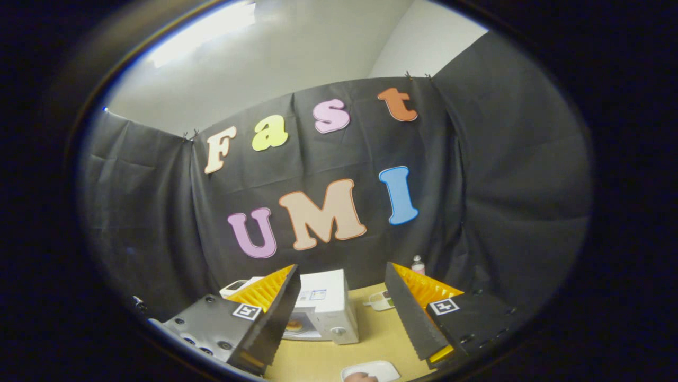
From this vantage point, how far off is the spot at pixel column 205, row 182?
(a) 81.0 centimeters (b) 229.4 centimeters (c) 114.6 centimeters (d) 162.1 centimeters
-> a
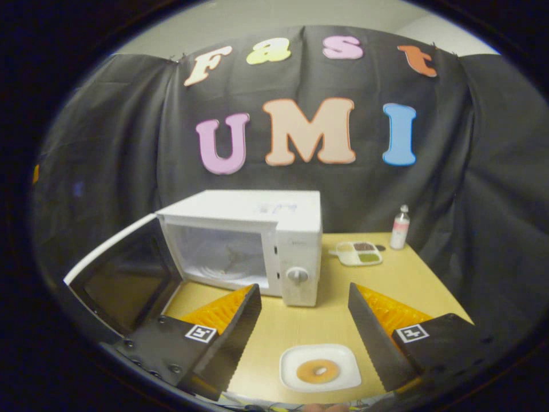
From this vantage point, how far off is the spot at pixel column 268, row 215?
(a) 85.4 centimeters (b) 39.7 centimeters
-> b
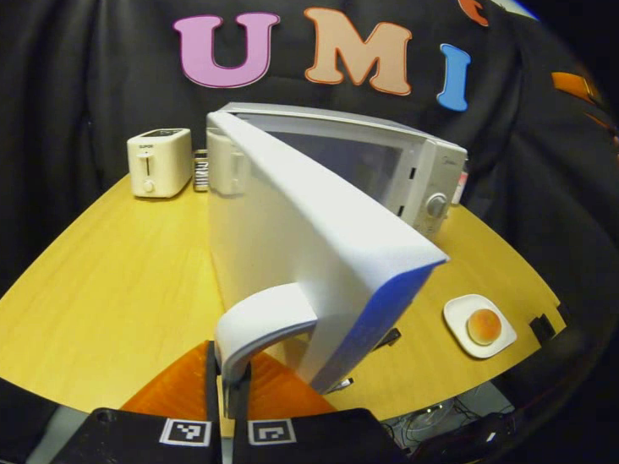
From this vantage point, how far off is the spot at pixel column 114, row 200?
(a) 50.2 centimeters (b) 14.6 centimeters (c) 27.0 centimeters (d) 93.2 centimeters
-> a
